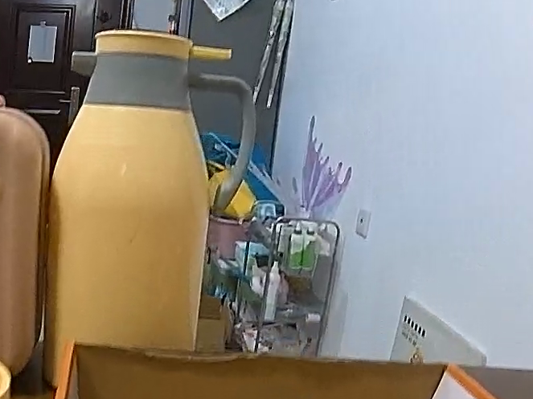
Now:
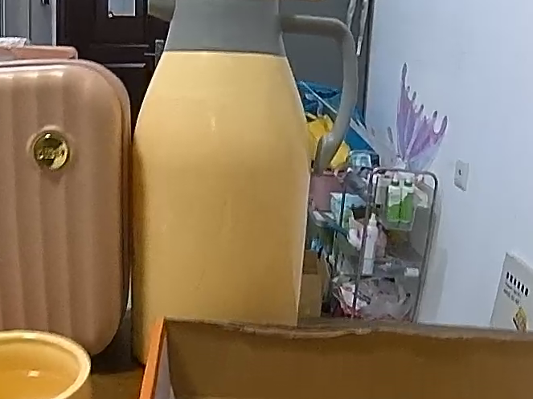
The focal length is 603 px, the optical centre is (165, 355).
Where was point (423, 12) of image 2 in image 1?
[333, 66]
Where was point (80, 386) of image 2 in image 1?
[2, 395]
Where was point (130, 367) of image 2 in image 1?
[41, 390]
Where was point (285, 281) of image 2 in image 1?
[183, 315]
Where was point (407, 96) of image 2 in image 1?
[314, 148]
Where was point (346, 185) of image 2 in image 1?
[251, 234]
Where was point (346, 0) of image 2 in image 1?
[259, 54]
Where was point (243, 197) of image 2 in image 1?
[148, 237]
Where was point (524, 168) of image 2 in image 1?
[423, 216]
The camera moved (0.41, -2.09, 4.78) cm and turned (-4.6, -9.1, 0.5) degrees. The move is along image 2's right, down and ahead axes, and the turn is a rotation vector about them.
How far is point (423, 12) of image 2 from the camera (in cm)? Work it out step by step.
In image 1: (333, 66)
Lens distortion: too large to triangulate
Estimated depth ≈ 185.0 cm
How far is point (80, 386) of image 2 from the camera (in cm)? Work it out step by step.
In image 1: (2, 395)
Lens distortion: small
With the camera's turn undone = (2, 395) rotated by (4.6, 9.1, -0.5) degrees = (102, 347)
Parallax in y = 347 − 386 = -39 px
Pixels from centre = 347 − 355 = -8 px
Depth = (focal length × move down − pixels from centre × move ahead) / parallax = (603 × (-2.09) − (-8) × 4.78) / (-39) = (-1260.27 − (-38.24)) / (-39) = -1222.03 / (-39) = 31.3 cm
